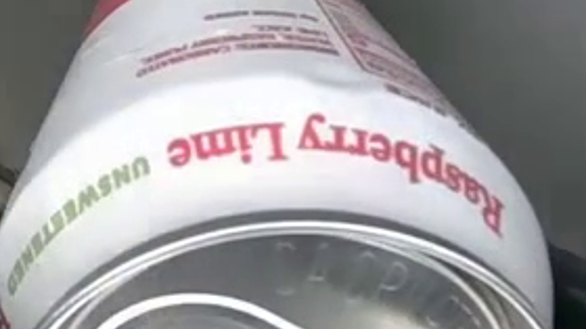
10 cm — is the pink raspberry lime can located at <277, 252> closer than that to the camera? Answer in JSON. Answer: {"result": true}
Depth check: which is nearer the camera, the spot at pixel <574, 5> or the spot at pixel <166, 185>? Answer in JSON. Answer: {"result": "spot at pixel <166, 185>"}
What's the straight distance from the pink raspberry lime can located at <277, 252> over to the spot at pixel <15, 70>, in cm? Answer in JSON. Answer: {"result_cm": 21.0}
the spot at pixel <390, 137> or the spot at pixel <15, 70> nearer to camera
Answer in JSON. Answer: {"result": "spot at pixel <390, 137>"}
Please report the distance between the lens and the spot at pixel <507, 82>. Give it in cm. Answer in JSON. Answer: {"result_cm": 24.5}
